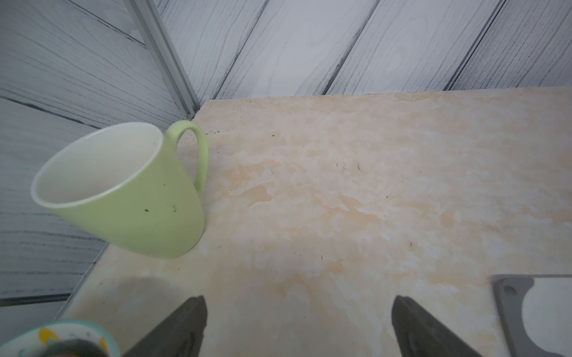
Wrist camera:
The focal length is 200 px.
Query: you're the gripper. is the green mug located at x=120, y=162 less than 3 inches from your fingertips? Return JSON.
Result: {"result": false}
